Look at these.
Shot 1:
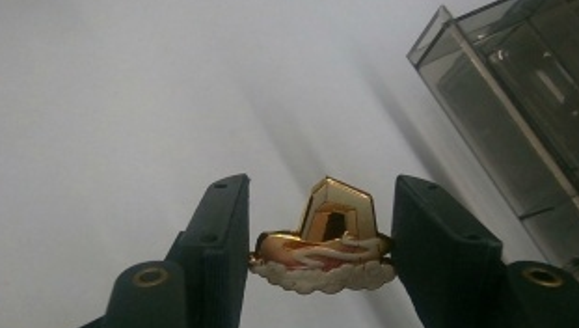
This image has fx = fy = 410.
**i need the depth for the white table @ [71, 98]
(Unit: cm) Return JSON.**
{"result_cm": 20.7}

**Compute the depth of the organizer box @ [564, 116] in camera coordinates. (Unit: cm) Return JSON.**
{"result_cm": 19.4}

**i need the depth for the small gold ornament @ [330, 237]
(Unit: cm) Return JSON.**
{"result_cm": 9.6}

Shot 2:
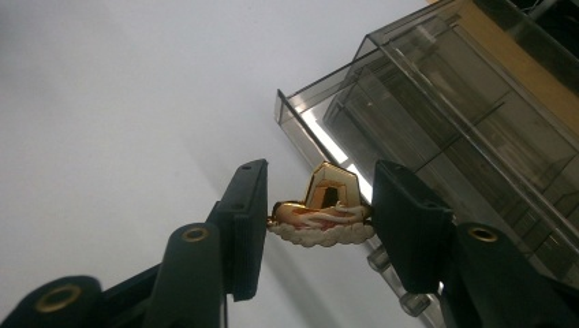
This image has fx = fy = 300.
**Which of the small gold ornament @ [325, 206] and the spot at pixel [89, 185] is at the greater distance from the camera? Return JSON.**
{"result": "spot at pixel [89, 185]"}

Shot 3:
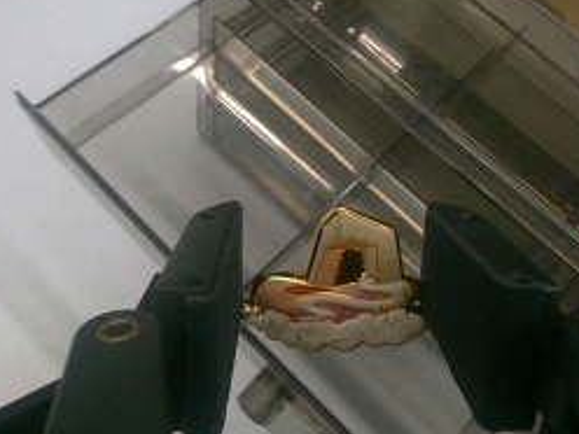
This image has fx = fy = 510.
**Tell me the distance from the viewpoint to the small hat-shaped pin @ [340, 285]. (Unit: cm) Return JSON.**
{"result_cm": 9.5}

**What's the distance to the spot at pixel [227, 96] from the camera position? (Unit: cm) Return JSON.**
{"result_cm": 20.1}

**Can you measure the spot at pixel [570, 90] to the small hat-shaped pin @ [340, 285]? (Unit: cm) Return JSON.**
{"result_cm": 20.6}

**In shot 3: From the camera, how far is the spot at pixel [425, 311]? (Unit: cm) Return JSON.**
{"result_cm": 9.5}

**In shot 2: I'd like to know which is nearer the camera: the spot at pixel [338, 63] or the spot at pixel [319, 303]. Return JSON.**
{"result": "spot at pixel [319, 303]"}

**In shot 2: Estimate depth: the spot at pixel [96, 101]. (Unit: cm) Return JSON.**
{"result_cm": 24.2}

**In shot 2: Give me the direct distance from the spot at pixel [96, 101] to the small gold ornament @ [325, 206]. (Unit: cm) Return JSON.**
{"result_cm": 23.3}

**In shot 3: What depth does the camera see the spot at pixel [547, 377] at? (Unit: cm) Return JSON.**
{"result_cm": 7.2}

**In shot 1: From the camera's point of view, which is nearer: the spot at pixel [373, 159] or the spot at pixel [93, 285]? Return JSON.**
{"result": "spot at pixel [93, 285]"}

